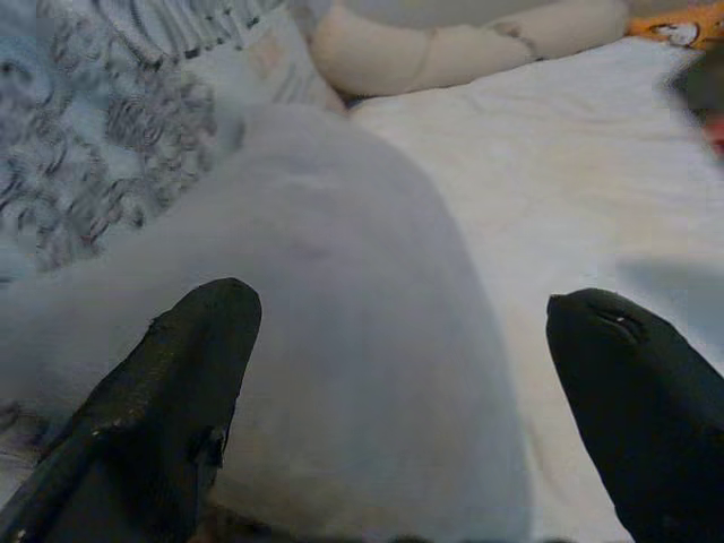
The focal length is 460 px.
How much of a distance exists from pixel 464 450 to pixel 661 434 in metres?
0.15

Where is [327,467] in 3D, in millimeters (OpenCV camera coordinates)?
(-14, 71, 169)

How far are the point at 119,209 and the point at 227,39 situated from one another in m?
0.34

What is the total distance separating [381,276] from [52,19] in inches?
9.18

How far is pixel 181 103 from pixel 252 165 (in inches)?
5.75

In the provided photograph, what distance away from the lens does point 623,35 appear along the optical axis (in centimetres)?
110.2

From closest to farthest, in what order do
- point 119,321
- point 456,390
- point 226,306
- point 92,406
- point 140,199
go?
1. point 92,406
2. point 226,306
3. point 119,321
4. point 456,390
5. point 140,199

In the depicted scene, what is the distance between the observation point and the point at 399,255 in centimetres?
23.5

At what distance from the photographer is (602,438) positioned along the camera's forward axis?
0.08 m

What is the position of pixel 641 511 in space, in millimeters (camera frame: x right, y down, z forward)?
(43, 37, 71)

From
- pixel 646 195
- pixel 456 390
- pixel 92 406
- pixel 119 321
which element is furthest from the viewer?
pixel 646 195

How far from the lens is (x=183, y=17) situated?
1.393 feet

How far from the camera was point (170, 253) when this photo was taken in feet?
0.55

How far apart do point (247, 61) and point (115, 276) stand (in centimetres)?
46.5

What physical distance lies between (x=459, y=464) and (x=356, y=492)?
0.05 m

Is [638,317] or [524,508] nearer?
[638,317]

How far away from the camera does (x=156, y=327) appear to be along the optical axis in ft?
0.25

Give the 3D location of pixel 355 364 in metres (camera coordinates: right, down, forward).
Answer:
(-0.004, 0.035, 0.178)

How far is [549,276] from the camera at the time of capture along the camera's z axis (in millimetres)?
442

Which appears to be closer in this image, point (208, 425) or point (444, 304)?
point (208, 425)

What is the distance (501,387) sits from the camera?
0.810 feet

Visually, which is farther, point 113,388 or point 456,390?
point 456,390

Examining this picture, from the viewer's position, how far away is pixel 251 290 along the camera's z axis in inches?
4.02
